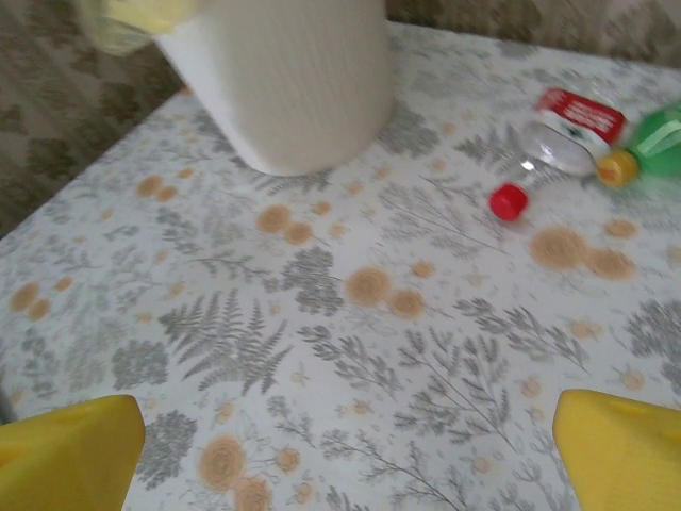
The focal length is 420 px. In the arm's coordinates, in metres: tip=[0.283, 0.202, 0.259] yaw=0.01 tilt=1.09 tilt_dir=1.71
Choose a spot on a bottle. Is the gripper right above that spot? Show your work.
Bottle: pixel (651, 151)
Going straight down, the gripper lands at: (432, 510)
Gap right in the image: about 0.224 m
Gap up in the image: about 0.246 m
Image right, in the arm's axes = (cos(yaw), sin(yaw)) = (cos(0.01), sin(0.01)) = (1.000, 0.010)
Image up, in the arm's axes = (-sin(yaw), cos(yaw)) = (-0.010, 1.000)
Move = gap right * image right + gap up * image up = 0.224 * (1.000, 0.010) + 0.246 * (-0.010, 1.000) = (0.222, 0.248) m
Target = tip + move = (0.283, 0.202) + (0.222, 0.248) = (0.505, 0.450) m
Length of the move = sqrt(0.222^2 + 0.248^2) = 0.333 m
Lined up (within 0.02 m)? 0.333 >= 0.02, so no
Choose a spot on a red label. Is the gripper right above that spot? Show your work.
Red label: pixel (580, 111)
Going straight down, the gripper lands at: (432, 510)
Gap right in the image: about 0.190 m
Gap up in the image: about 0.315 m
Image right, in the arm's axes = (cos(yaw), sin(yaw)) = (cos(0.01), sin(0.01)) = (1.000, 0.010)
Image up, in the arm's axes = (-sin(yaw), cos(yaw)) = (-0.010, 1.000)
Move = gap right * image right + gap up * image up = 0.190 * (1.000, 0.010) + 0.315 * (-0.010, 1.000) = (0.187, 0.317) m
Target = tip + move = (0.283, 0.202) + (0.187, 0.317) = (0.470, 0.519) m
Length of the move = sqrt(0.187^2 + 0.317^2) = 0.368 m
Lined up (within 0.02 m)? 0.368 >= 0.02, so no
